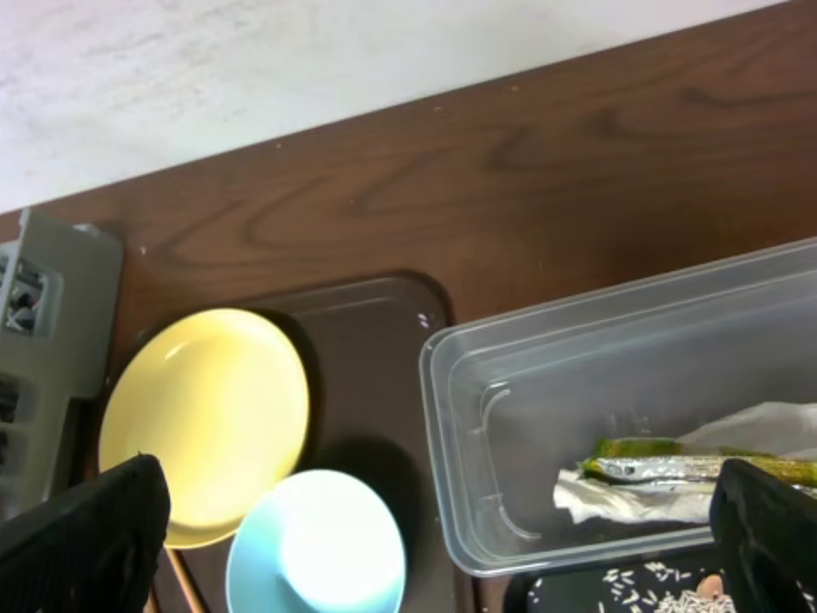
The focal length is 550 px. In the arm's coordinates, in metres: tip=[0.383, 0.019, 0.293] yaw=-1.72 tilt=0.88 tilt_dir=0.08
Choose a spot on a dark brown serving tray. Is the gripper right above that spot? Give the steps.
Dark brown serving tray: pixel (359, 326)
Spot straight below the gripper: (552, 540)
Offset right in the picture ≈ -0.141 m
Offset up in the picture ≈ 0.161 m
Picture right, in the arm's axes = (cos(yaw), sin(yaw)) = (cos(-1.72), sin(-1.72)) = (-0.149, -0.989)
Picture up, in the arm's axes = (-sin(yaw), cos(yaw)) = (0.989, -0.149)
Move = offset right × picture right + offset up × picture up = -0.141 × (-0.149, -0.989) + 0.161 × (0.989, -0.149) = (0.180, 0.115) m
Goal = tip + move = (0.383, 0.019) + (0.180, 0.115) = (0.563, 0.134) m
Length of the move = √(0.180² + 0.115²) = 0.214 m
Lined up (within 0.02 m)? 0.214 ≥ 0.02, so no
